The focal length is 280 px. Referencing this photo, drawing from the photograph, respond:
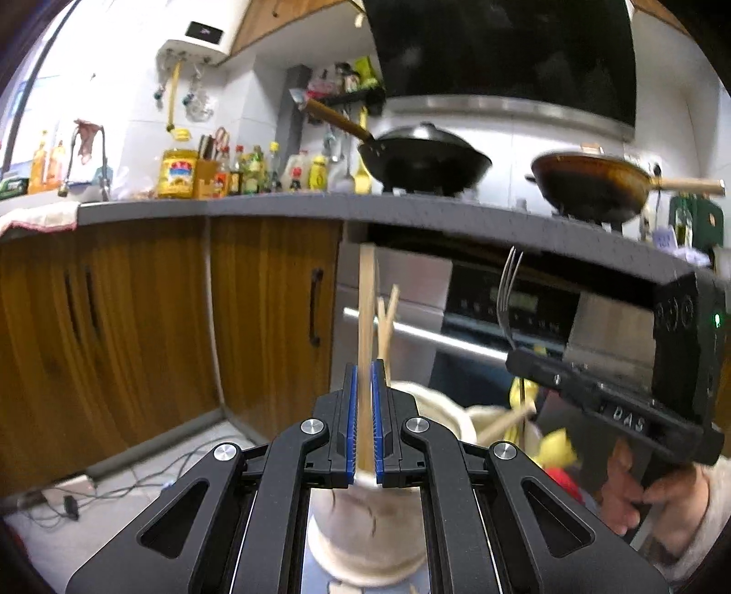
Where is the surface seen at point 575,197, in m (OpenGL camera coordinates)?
(0.423, 0.204, -0.428)

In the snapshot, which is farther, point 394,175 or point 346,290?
point 394,175

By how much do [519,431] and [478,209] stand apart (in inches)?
10.37

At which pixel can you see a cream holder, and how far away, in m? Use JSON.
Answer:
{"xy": [366, 540], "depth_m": 0.103}

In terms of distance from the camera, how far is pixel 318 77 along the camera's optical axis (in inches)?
40.72

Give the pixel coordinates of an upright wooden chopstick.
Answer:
[366,320]

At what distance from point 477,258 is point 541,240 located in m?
0.14

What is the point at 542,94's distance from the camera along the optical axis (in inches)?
22.60

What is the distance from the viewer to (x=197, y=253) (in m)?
0.70

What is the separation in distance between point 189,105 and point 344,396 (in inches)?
57.38

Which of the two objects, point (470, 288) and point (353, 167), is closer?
point (470, 288)

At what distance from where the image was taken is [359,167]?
3.424 ft

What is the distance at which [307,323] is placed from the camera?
55.5 centimetres

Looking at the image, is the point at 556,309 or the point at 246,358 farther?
the point at 246,358

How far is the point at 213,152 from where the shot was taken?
0.97m

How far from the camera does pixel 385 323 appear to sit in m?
0.16

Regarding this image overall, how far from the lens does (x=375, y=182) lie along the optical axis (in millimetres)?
1030

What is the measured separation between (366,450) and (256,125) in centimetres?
132.8

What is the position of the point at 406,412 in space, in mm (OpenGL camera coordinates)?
(14, -38, -88)
